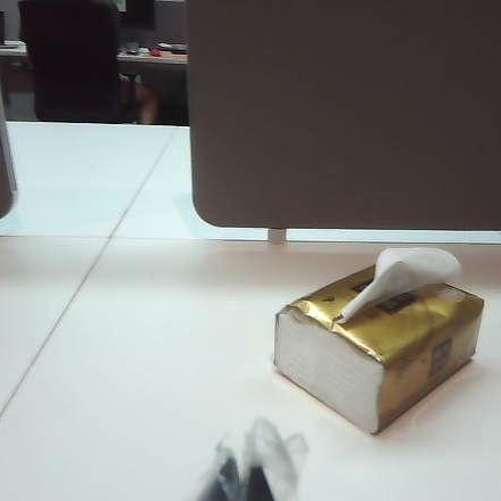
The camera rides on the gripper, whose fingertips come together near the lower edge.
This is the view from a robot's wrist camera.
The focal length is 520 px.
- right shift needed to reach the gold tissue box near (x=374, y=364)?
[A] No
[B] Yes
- [B]
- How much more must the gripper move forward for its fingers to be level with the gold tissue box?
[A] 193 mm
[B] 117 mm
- [A]
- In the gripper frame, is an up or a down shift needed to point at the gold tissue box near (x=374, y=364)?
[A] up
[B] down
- [B]
